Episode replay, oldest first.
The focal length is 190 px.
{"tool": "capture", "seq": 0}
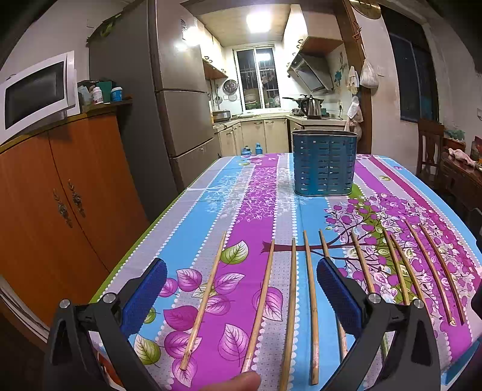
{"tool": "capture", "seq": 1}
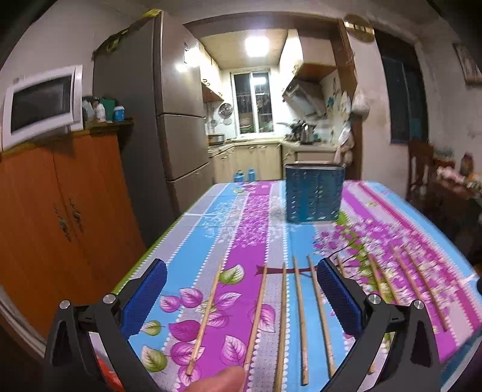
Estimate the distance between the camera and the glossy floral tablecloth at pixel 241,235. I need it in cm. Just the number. 43.0
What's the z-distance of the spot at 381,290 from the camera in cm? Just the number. 21.3
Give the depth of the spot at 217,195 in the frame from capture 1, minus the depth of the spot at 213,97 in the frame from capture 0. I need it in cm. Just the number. -235.5
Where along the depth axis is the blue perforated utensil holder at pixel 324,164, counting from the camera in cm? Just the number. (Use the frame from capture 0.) 36.2
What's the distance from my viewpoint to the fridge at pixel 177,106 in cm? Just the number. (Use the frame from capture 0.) 83.2
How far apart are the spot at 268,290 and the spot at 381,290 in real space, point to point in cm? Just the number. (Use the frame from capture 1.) 19.5
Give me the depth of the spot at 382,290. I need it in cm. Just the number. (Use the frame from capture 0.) 17.0
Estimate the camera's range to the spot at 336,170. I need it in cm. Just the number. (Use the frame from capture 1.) 38.5
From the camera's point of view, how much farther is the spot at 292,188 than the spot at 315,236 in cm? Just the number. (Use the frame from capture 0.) 16.3
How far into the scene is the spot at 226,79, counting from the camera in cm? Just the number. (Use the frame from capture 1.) 307.7
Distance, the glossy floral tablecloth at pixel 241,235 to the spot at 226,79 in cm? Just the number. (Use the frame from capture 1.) 369.2
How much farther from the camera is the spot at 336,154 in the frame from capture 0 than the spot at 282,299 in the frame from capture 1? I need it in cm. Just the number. 9.9
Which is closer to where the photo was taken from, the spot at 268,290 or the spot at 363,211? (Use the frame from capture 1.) spot at 268,290
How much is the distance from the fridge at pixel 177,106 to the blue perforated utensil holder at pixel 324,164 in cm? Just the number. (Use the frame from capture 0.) 81.5
